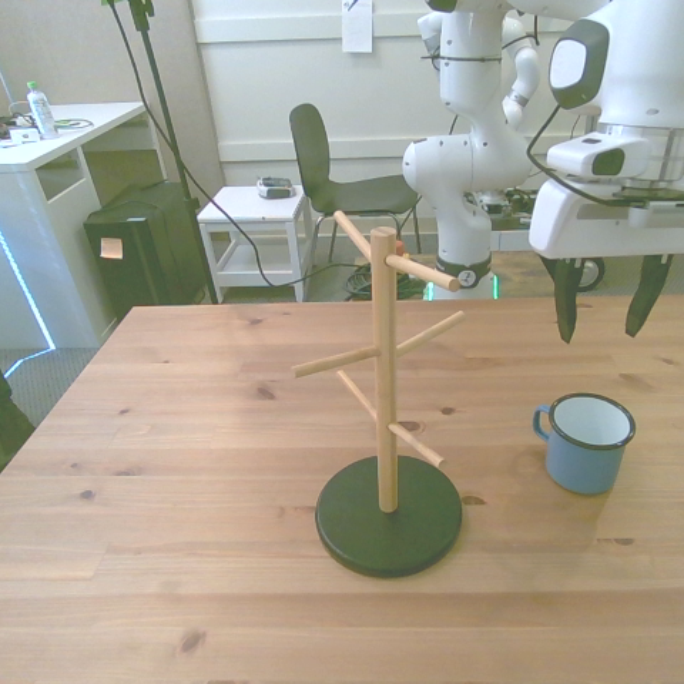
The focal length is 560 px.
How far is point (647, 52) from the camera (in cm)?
48.4
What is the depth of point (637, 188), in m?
0.535
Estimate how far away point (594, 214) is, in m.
0.545
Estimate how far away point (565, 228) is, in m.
0.541
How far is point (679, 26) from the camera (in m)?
0.469
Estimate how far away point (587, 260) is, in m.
0.572
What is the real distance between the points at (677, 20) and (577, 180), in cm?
14.5
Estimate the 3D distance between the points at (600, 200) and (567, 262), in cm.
6.7
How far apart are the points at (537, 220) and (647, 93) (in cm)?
14.1
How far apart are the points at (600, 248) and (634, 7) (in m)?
0.211
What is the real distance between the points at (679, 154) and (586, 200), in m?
0.087
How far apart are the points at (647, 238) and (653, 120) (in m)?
0.122
